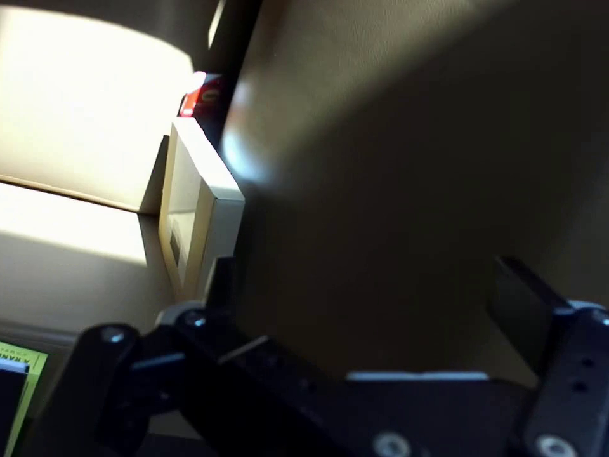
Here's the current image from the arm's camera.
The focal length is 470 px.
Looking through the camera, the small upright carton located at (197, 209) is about 16.4 in away.
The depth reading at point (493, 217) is 10.2 in.
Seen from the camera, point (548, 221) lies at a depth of 9.7 in.
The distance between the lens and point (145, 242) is 23.3 in.
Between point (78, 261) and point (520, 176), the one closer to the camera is point (520, 176).
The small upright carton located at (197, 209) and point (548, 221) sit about 11.0 in from each other.
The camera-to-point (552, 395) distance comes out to 3.3 in.
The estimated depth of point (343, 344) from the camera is 13.1 in.
